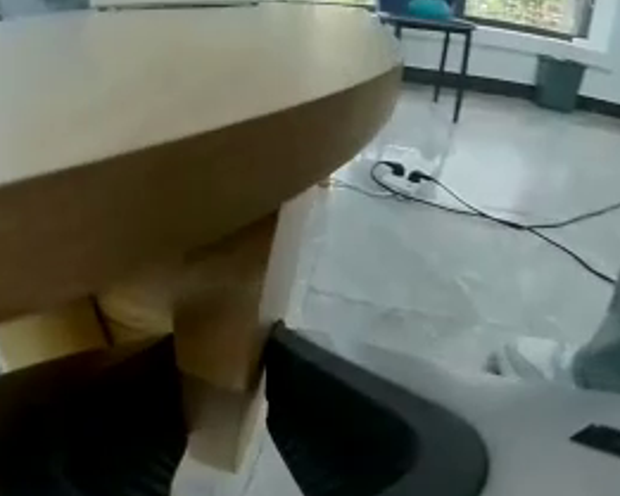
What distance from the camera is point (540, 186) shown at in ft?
3.60

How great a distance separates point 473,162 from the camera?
121.4cm

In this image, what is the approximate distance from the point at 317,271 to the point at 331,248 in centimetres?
8.2

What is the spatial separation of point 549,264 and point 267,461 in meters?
0.72

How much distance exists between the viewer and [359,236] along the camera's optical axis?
820 mm

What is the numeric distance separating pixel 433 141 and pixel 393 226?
2.171 feet

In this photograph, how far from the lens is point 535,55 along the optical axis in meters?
1.89

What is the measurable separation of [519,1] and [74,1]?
10.099 feet

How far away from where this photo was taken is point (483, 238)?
2.801 ft

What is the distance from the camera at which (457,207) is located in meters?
0.95

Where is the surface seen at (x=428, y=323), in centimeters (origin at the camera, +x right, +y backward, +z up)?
(20.4, -63.7, -13.2)

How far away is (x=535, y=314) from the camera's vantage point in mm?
667

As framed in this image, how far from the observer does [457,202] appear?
97.8 cm

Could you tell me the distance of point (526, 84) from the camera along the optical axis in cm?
200.6

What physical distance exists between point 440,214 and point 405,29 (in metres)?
1.61

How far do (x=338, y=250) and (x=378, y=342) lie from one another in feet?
0.76

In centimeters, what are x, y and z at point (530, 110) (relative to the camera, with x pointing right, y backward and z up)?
(128.9, -187.3, 71.1)

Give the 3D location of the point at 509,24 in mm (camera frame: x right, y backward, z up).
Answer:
(1419, -2052, 1394)
